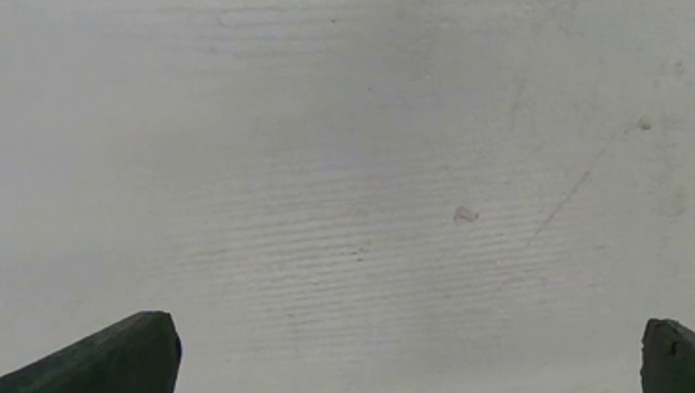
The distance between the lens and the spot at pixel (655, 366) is 13.3 cm.
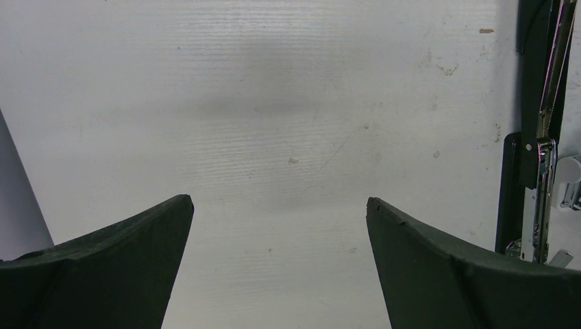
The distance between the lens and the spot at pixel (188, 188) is 26.9 cm.
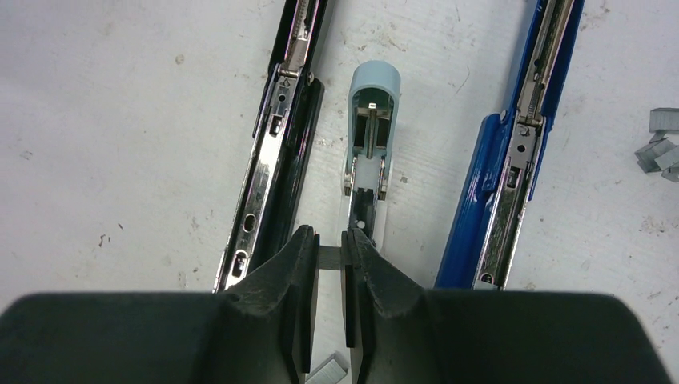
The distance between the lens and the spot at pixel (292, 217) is 21.2 cm.
